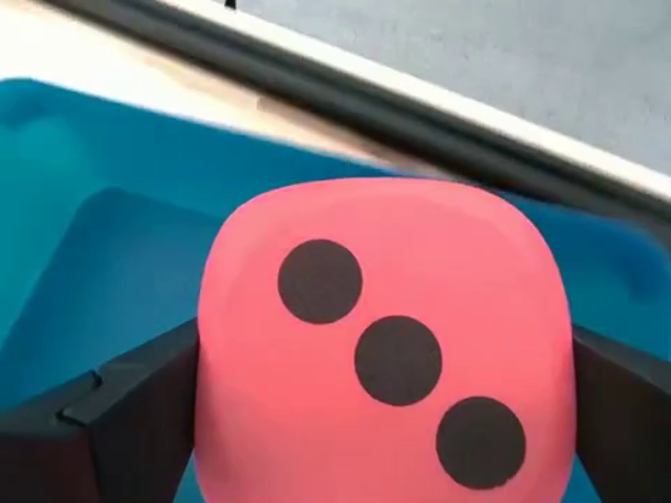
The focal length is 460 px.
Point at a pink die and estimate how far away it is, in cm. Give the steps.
Position in the image: (386, 361)
Edge pixels: (202, 342), (570, 342)
Span in pixels = 570 - 202 = 368 px
True span ~ 7.2 cm
Depth = focal length * true span / span in pixels = 460 * 7.2 / 368 = 9.0 cm
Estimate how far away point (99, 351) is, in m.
0.204
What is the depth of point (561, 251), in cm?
15.2
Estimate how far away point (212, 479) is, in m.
0.088
